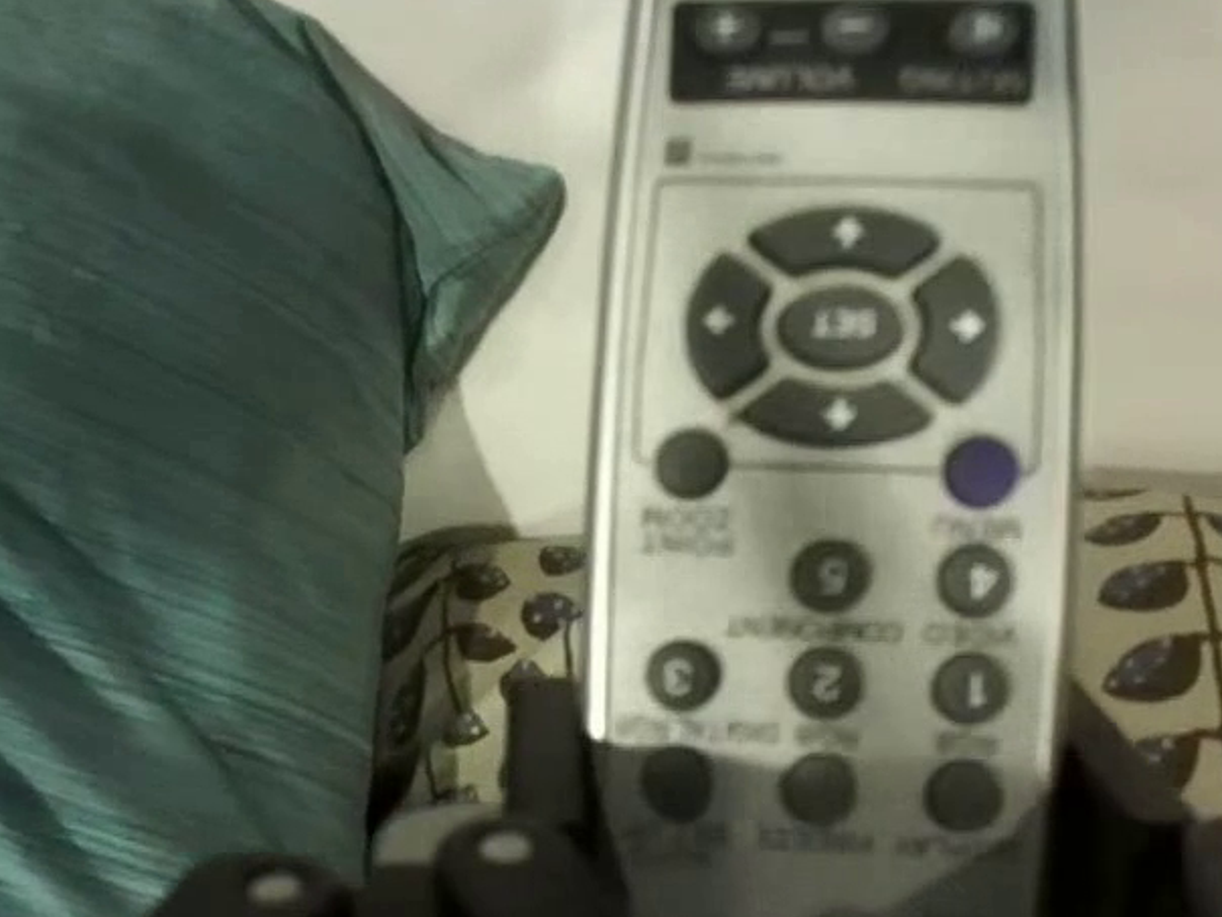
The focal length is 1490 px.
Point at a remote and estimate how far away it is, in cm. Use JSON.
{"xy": [838, 292], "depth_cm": 15.0}
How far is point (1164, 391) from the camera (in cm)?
32.4
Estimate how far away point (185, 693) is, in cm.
28.2
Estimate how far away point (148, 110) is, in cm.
31.5
